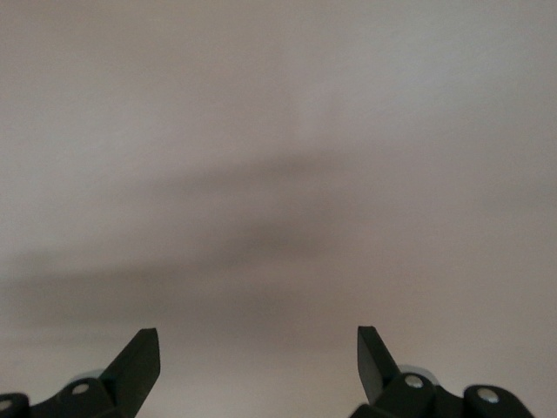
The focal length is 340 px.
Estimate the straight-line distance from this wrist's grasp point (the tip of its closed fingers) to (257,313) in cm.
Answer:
34.0

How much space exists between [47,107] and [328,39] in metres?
0.391

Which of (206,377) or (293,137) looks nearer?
(293,137)

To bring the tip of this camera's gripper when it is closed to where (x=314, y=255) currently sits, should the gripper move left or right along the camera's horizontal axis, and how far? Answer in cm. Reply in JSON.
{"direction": "right", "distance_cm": 5.6}

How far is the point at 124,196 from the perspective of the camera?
0.480 metres

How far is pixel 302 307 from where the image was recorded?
474 millimetres

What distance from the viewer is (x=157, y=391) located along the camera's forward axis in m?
0.569

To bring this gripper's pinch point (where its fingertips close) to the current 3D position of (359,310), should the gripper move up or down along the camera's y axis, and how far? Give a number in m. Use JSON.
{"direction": "down", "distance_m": 0.077}

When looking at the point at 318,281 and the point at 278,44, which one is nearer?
the point at 278,44

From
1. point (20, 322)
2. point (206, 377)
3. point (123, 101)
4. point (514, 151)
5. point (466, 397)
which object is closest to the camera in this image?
point (466, 397)

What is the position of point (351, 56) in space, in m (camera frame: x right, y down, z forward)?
(0.079, -0.173, 0.375)

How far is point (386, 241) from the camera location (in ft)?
1.395

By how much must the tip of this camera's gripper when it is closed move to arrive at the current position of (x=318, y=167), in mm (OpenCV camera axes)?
(57, -112, 253)

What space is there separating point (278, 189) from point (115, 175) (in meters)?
0.236

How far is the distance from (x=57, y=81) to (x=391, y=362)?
1.733 ft

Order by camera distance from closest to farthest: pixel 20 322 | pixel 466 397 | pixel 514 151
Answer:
pixel 466 397, pixel 514 151, pixel 20 322

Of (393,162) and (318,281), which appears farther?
(318,281)

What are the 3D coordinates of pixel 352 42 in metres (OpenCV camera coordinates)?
(0.079, -0.186, 0.371)

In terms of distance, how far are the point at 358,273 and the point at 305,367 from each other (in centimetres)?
17.3

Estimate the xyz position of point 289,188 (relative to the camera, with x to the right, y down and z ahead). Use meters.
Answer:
(0.011, -0.028, 0.431)

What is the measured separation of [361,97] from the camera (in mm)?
386

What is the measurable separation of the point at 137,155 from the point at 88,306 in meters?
0.276

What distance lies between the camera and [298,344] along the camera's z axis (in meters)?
0.491

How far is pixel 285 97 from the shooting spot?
40.1cm

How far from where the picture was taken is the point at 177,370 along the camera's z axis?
54.9 centimetres

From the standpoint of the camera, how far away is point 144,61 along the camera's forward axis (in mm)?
422

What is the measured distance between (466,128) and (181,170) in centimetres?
35.1
